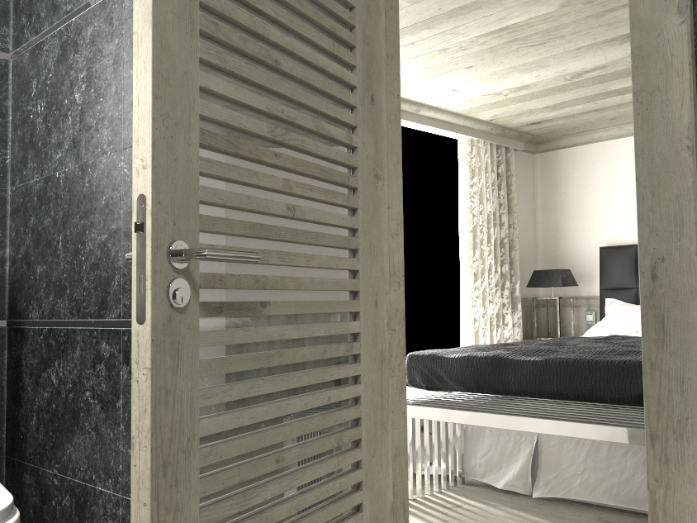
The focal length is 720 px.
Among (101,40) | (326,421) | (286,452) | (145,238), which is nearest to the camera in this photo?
(145,238)

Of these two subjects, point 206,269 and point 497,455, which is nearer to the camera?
point 206,269

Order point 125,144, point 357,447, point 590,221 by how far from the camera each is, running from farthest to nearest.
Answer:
1. point 590,221
2. point 125,144
3. point 357,447

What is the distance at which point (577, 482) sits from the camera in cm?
375

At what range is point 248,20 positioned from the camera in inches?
74.2

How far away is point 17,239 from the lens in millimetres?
3215

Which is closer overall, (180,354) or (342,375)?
(180,354)

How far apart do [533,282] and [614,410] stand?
143 inches

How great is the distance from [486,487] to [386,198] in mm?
2455

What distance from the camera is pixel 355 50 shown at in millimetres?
2363

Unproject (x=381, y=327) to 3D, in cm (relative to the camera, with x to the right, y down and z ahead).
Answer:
(11, 22, 243)

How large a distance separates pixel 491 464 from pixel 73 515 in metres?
2.35

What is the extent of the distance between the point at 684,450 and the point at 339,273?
1.17 metres

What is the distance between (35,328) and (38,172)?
23.9 inches

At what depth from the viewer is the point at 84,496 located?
8.66 ft

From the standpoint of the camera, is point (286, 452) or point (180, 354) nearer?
point (180, 354)

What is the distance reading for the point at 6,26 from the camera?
11.0ft

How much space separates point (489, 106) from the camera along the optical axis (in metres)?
6.09

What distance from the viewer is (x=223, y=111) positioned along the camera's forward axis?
5.86 ft

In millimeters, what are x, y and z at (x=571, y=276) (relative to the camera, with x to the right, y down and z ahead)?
(2176, 148, 6861)

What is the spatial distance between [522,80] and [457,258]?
6.64 ft

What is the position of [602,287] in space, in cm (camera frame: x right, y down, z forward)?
(246, 26, 675)

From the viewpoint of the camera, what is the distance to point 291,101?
6.78 feet
